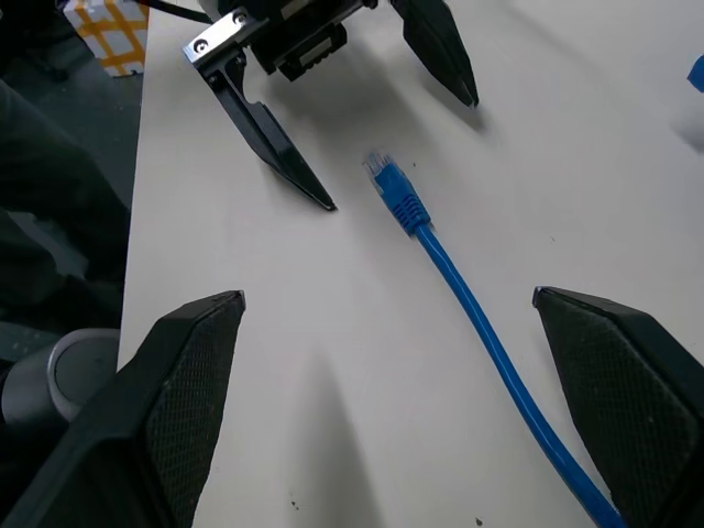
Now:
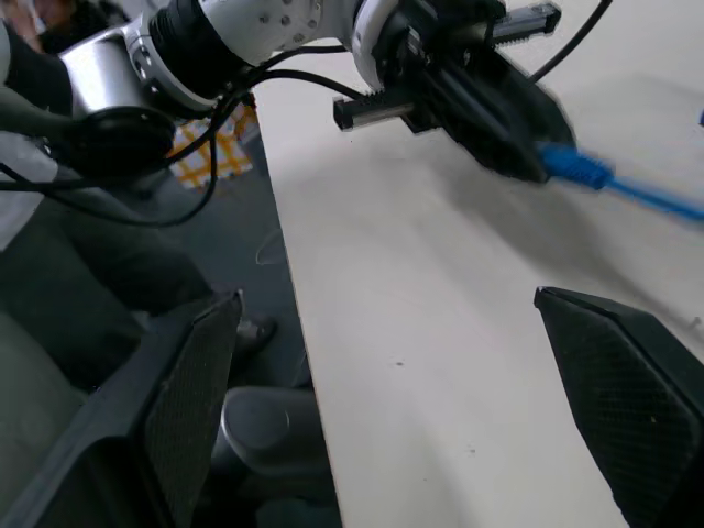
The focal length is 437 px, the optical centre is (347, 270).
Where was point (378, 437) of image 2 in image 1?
hidden
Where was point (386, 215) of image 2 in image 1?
hidden
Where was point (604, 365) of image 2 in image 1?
on the gripper
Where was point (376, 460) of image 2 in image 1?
hidden
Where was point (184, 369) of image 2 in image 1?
on the gripper
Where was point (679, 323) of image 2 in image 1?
hidden
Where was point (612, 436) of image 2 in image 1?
on the gripper
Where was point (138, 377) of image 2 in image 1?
on the gripper
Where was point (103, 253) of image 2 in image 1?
out of view
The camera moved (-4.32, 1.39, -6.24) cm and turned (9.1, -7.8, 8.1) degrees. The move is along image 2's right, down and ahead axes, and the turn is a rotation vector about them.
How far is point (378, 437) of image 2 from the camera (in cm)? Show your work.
In image 1: hidden, so can't triangulate
Depth by eye ≈ 19.8 cm
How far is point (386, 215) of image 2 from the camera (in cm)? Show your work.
In image 1: hidden, so can't triangulate
Depth by eye ≈ 29.3 cm
